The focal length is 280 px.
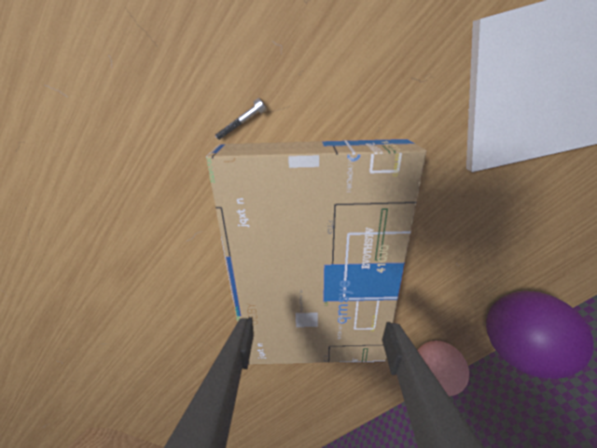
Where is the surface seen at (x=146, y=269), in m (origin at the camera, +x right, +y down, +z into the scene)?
(-0.110, 0.033, 0.201)

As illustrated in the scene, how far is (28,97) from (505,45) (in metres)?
0.242

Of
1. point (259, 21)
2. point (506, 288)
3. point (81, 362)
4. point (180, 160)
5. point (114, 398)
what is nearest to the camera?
point (259, 21)

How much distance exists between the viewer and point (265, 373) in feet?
0.855

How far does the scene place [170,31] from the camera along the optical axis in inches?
5.22

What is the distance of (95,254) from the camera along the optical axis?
7.64 inches

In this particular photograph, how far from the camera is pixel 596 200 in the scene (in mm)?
177

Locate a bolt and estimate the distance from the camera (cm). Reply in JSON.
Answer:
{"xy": [242, 118], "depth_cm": 14.6}

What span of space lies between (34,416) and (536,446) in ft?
2.174

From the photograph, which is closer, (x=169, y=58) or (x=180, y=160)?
(x=169, y=58)

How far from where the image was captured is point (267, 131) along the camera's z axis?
155mm

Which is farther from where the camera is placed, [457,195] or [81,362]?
[81,362]

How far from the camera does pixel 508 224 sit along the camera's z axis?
0.606 feet

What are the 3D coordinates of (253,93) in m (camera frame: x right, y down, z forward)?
(-0.024, -0.069, 0.146)

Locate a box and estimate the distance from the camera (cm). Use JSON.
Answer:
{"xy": [316, 242], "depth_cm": 15.7}

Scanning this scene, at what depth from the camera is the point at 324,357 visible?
0.206m

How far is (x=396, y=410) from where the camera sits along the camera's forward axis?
2.005ft

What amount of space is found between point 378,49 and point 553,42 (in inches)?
3.21

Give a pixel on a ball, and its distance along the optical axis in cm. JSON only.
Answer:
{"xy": [446, 365], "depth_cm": 20.9}

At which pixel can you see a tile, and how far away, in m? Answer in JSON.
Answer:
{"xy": [533, 83], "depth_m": 0.139}

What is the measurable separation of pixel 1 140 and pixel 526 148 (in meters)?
0.296
